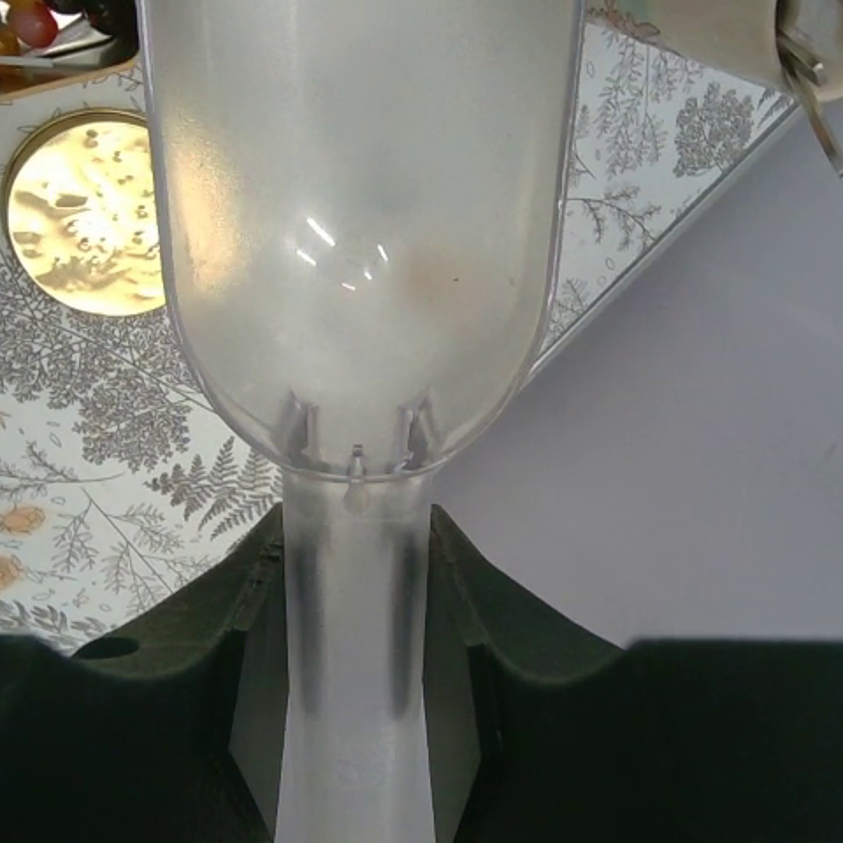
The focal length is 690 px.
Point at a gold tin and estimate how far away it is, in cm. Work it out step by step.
Position in the image: (78, 185)
Opposite edges: (69, 114), (88, 312)
Apparent span = sqrt((88 - 69)**2 + (312 - 114)**2) = 199 px
Physical span ~ 7.8 cm
Distance from the camera = focal length * physical span / apparent span = 690 * 7.8 / 199 = 27.0 cm
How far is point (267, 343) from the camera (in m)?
0.10
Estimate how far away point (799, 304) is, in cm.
41.4
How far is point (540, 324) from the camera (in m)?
0.10
